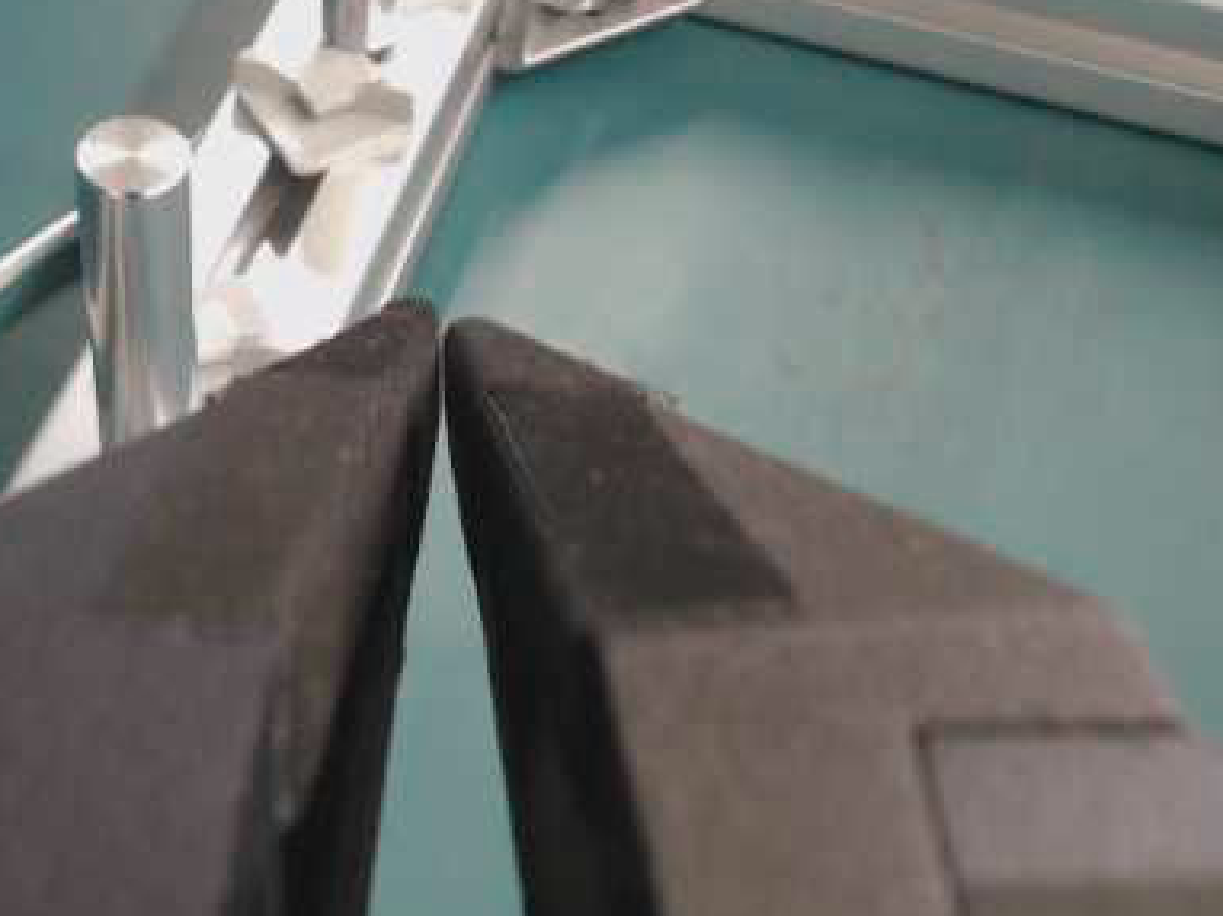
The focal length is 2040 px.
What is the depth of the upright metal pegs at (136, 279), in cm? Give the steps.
Actual size: about 1.1 cm
Edge pixels: (82, 280), (194, 278)
Size in pixels = sqrt((194 - 82)^2 + (280 - 278)^2) = 112 px
Distance = focal length * actual size / size in pixels = 2040 * 1.1 / 112 = 20.0 cm
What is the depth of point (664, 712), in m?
0.090
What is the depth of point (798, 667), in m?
0.091
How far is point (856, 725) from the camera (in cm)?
8.8
